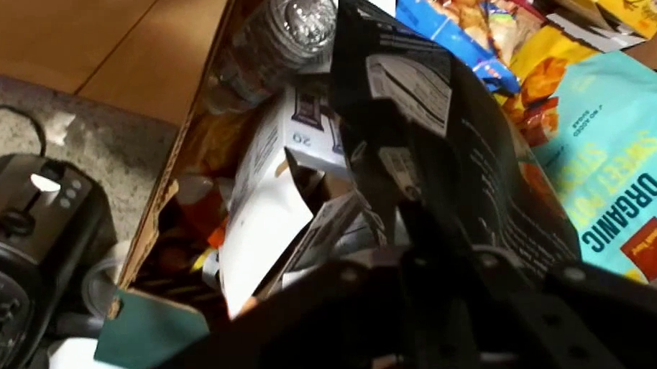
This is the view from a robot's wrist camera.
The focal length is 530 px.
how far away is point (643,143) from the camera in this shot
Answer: I'd estimate 45.4 cm.
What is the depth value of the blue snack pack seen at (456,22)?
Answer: The blue snack pack seen at (456,22) sits about 49.3 cm away.
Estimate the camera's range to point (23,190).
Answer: Estimated at 65.8 cm.
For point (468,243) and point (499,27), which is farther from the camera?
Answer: Probably point (499,27).
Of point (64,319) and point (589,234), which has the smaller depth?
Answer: Pretty sure it's point (589,234).
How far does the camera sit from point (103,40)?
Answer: Looks like 94.3 cm.
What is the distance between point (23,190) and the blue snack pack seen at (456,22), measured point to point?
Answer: Around 55.1 cm.
